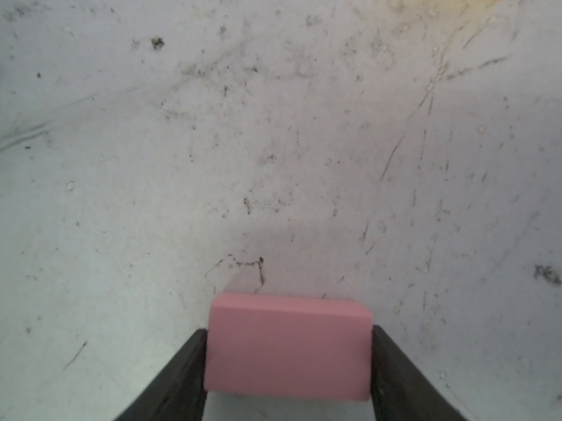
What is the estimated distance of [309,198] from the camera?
0.345 ft

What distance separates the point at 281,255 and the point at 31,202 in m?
0.112

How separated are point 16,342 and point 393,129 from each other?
0.603ft

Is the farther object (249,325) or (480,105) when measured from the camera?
(480,105)

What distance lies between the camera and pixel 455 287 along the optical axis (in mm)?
102

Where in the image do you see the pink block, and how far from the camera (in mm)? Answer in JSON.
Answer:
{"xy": [288, 357], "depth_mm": 85}

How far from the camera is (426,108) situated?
107 millimetres

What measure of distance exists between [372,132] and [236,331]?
0.096m

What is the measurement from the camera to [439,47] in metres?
0.109

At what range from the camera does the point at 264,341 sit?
0.086m

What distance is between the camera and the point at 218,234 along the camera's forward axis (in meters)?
0.105

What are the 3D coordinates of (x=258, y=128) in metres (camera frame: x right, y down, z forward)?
(-0.010, -0.035, 0.107)

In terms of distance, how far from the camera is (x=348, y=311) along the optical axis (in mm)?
89

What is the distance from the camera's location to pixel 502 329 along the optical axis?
101mm

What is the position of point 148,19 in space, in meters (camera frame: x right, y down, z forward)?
(-0.062, -0.085, 0.111)

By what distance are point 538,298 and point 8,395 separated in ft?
0.742

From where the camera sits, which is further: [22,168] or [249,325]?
[22,168]
